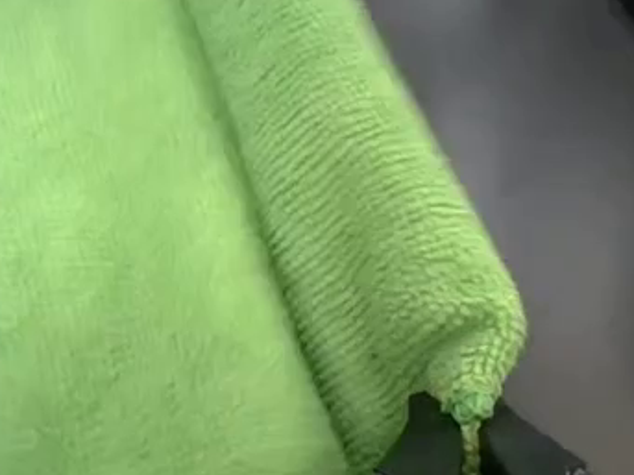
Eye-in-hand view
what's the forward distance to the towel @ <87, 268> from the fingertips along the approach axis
0.6 in.
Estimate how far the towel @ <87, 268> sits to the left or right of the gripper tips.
Left: 2.8 in.
